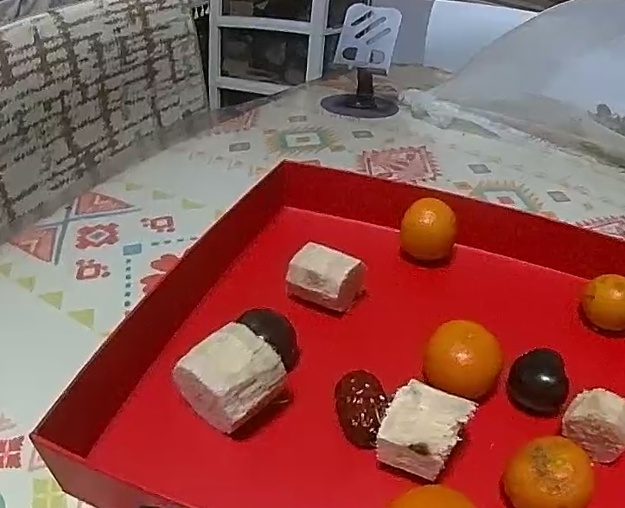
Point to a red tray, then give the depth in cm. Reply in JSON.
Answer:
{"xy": [309, 504], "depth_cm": 17.7}

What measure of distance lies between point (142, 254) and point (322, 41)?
1255 mm

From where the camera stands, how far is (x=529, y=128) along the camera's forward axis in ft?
1.688

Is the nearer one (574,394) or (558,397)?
(558,397)

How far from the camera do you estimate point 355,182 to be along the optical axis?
1.094ft

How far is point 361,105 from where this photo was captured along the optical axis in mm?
566

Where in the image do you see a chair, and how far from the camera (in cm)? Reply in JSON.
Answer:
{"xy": [63, 106], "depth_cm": 56.4}

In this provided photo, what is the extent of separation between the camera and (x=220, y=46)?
1.598 metres

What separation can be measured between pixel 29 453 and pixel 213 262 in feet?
0.438

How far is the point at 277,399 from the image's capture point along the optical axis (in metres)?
0.220

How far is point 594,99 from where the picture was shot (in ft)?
1.677

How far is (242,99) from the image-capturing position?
5.433 ft

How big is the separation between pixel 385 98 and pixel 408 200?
1.016ft

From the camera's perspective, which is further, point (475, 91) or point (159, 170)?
point (475, 91)

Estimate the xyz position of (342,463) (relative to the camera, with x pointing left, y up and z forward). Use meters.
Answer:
(-0.010, -0.080, 0.193)

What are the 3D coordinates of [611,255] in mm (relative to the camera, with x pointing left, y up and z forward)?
(-179, 5, 286)

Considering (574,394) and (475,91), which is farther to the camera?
(475,91)

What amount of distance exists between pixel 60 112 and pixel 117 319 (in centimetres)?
41.0

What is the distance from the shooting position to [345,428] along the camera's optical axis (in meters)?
0.199
